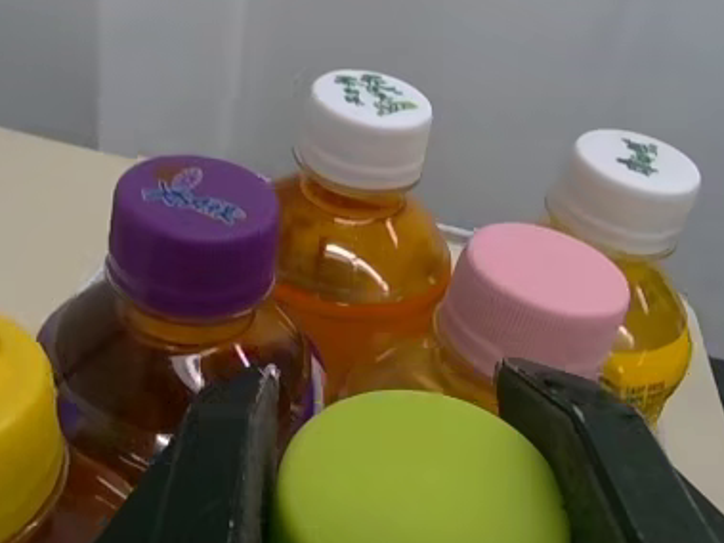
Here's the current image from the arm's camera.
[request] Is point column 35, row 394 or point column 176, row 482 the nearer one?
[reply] Point column 176, row 482 is closer.
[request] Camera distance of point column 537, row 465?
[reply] Its depth is about 8.1cm.
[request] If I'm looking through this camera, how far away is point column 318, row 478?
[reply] Approximately 7.6cm.
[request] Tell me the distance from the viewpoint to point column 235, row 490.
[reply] 6.6cm, roughly.
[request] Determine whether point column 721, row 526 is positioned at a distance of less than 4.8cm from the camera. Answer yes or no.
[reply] No
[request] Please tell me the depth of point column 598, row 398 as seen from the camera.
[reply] About 8.2cm.
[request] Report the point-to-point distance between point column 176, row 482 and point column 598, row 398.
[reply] That's roughly 4.5cm.
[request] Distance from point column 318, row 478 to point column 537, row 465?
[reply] Somewhere around 2.4cm.
